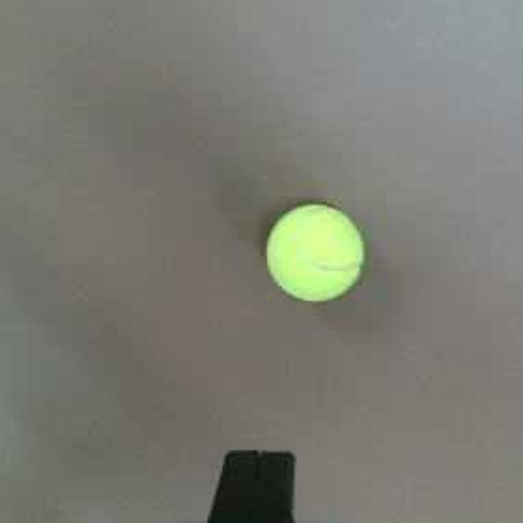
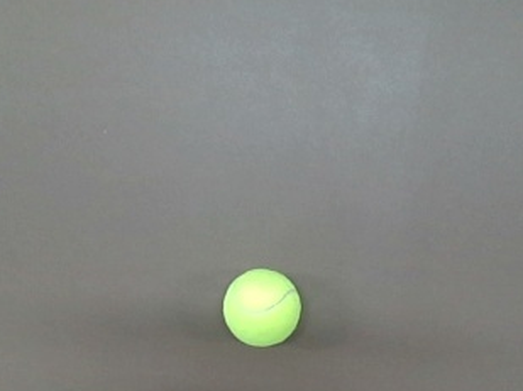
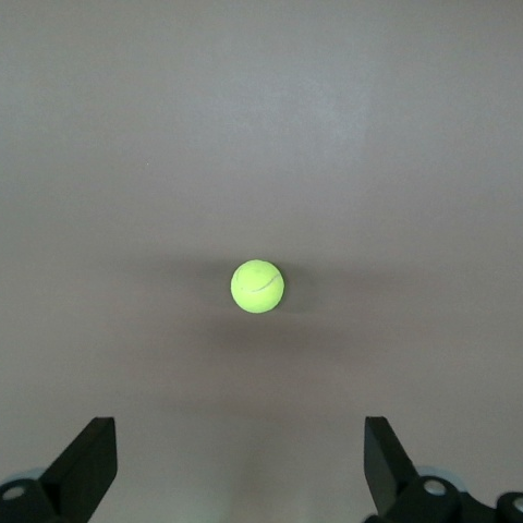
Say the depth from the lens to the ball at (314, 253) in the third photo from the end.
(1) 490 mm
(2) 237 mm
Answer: (1) 490 mm
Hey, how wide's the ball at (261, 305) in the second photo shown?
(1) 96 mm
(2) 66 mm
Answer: (2) 66 mm
